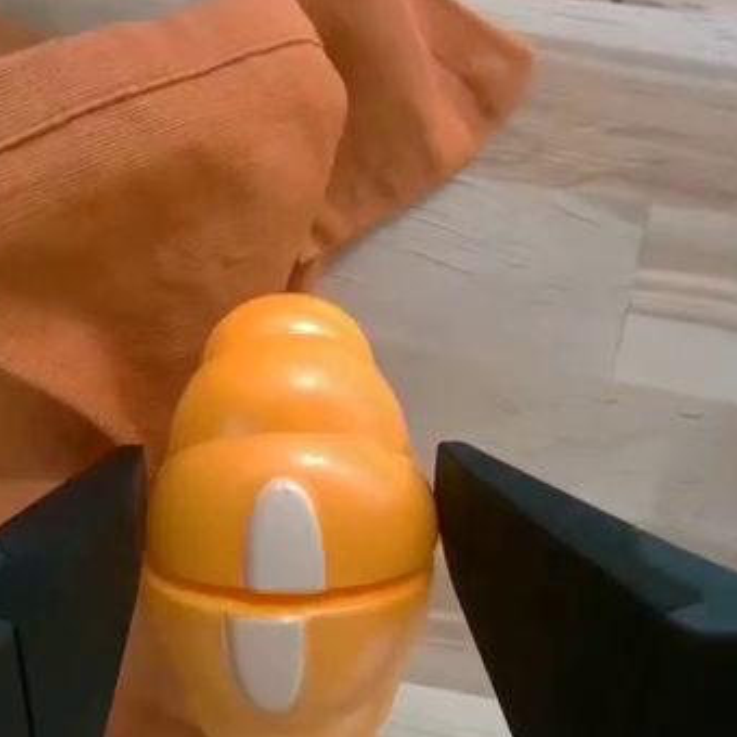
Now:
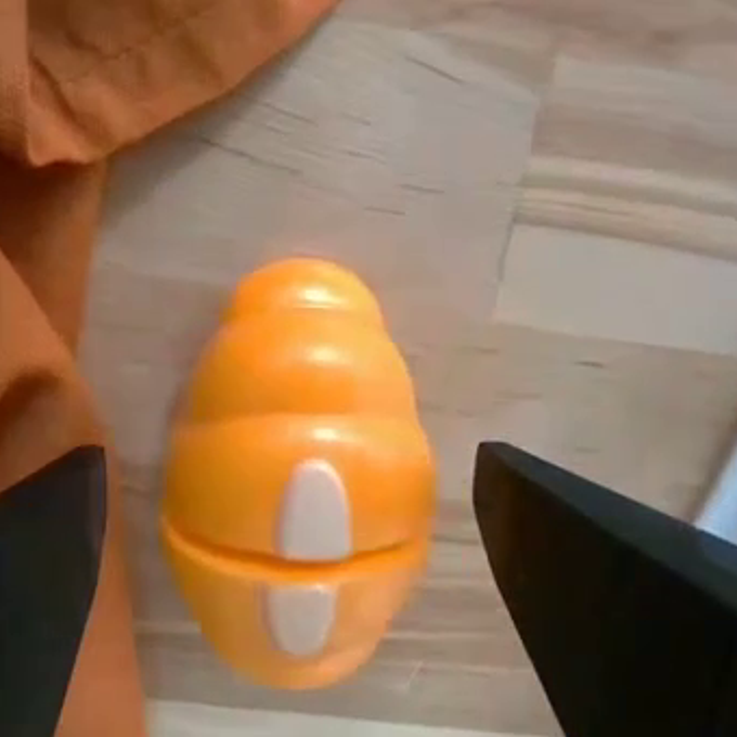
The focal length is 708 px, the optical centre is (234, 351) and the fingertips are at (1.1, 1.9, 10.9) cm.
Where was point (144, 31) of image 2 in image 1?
[358, 176]
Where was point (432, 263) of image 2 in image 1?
[569, 338]
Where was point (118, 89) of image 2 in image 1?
[338, 210]
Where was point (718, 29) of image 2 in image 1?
out of view
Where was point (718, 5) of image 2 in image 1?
out of view
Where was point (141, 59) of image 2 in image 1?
[353, 193]
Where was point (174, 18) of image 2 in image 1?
[375, 168]
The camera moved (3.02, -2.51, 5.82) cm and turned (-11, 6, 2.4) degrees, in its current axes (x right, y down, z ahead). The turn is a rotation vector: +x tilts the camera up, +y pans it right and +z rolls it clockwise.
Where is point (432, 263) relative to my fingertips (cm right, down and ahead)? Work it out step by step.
Match in image 1: (569, 338)
Lens distortion: small
With the camera's turn undone = (569, 338) rotated by (11, -6, -2.4) degrees = (485, 191)
Shift in y = 191 - 263 = -72 px
Pixels from centre = 191 - 351 = -160 px
Depth = (focal length · move down - pixels from centre · move ahead) / shift = (708 · (-2.51) - (-160) · 5.82) / (-72) = (-1777.08 - (-931.2)) / (-72) = -845.88 / (-72) = 11.7 cm
Right of the camera = (x - centre x) · depth / focal length = (432 - 234) · 11.7 / 708 = 3.3 cm
Down from the camera = (y - centre y) · depth / focal length = (263 - 351) · 11.7 / 708 = -1.5 cm
Offset = (right, down, depth) - fingertips = (3.3, -1.5, 11.7) - (1.1, 1.9, 10.9) = (2.2, -3.4, 0.8) cm
If I closed now, would that point be between the fingertips? no
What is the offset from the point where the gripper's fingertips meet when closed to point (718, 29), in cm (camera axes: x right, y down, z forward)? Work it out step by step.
Match in image 1: out of view, so can't triangulate
Depth by eye ≈ 10.8 cm
Right of the camera = (x - centre x) · depth / focal length = (718 - 234) · 10.8 / 708 = 7.4 cm
Down from the camera = (y - centre y) · depth / focal length = (29 - 351) · 10.8 / 708 = -4.9 cm
Offset = (right, down, depth) - fingertips = (7.4, -4.9, 10.8) - (1.1, 1.9, 10.9) = (6.3, -6.8, -0.1) cm
If I closed now, would that point be between the fingertips? no
